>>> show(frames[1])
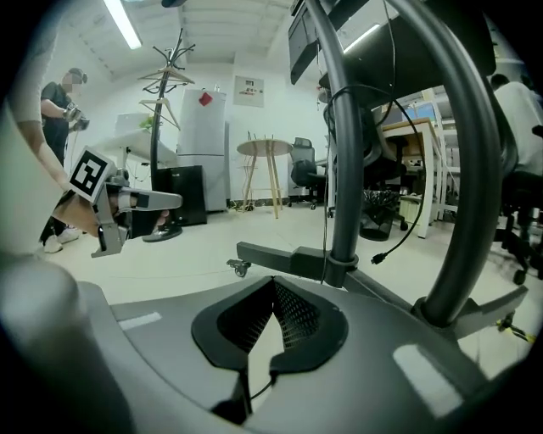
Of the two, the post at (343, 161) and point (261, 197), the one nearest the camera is the post at (343, 161).
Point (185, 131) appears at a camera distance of one hundred eight centimetres.
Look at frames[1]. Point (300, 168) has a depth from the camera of one hundred seventy-six centimetres.
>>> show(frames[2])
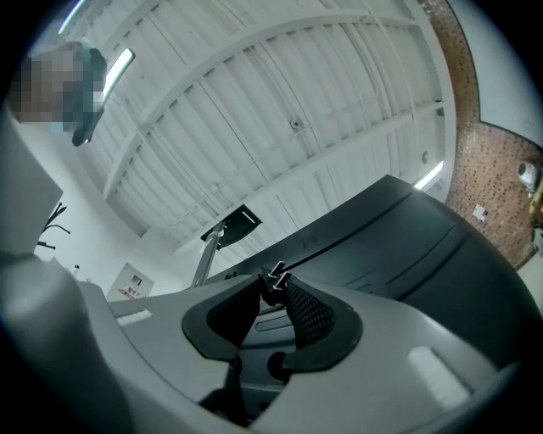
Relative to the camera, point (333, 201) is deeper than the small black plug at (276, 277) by one hundred sixty-eight centimetres.
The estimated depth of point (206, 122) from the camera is one hundred eight centimetres.
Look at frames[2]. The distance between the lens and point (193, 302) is five centimetres.
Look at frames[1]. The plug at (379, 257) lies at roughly twenty-three centimetres from the camera.
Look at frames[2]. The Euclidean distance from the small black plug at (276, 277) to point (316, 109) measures one hundred sixty-two centimetres.
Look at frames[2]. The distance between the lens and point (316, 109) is one hundred eleven centimetres.
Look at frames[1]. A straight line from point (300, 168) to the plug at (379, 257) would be one hundred seventy-two centimetres long.
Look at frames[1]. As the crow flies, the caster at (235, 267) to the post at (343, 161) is forty centimetres.
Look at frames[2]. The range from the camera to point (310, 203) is one hundred seventy-six centimetres.
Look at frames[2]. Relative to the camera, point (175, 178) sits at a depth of one hundred thirty-five centimetres.
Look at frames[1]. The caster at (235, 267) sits thirty-eight centimetres from the camera.
